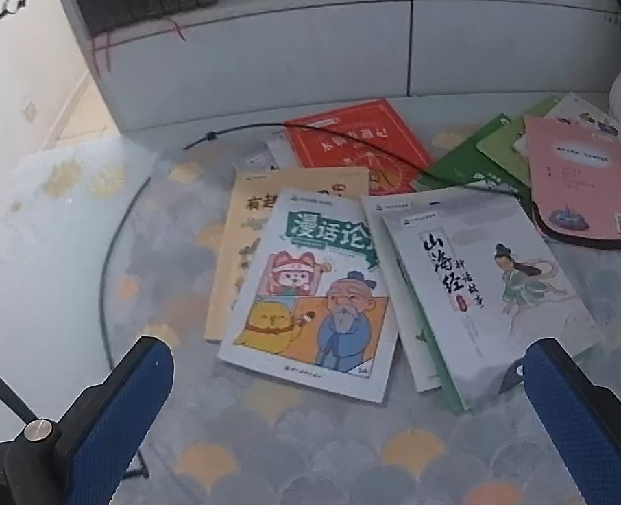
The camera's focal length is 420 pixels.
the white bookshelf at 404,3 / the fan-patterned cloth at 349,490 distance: 60.3 centimeters
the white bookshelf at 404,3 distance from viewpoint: 50.8 centimeters
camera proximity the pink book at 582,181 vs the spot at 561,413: the spot at 561,413
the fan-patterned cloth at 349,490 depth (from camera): 35.3 centimeters
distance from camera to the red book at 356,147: 57.1 centimeters
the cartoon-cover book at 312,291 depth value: 47.1 centimeters
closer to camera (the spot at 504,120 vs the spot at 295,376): the spot at 295,376
